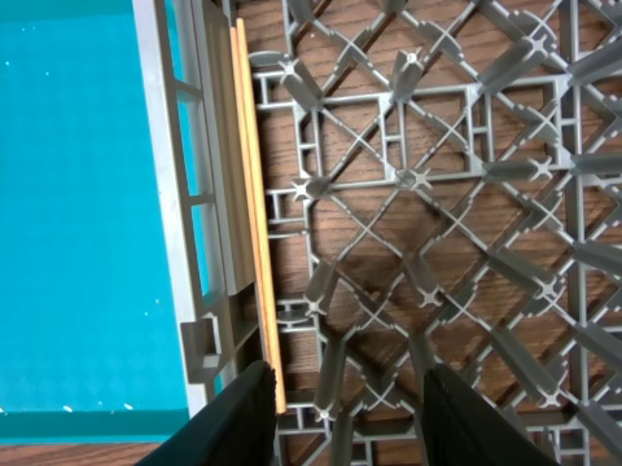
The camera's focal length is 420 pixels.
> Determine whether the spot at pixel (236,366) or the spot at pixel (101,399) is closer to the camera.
the spot at pixel (236,366)
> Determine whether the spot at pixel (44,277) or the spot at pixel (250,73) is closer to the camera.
the spot at pixel (250,73)
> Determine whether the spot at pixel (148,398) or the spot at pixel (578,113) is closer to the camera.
the spot at pixel (578,113)
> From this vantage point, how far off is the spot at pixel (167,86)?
18.2 cm
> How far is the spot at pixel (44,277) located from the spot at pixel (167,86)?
20.2 cm
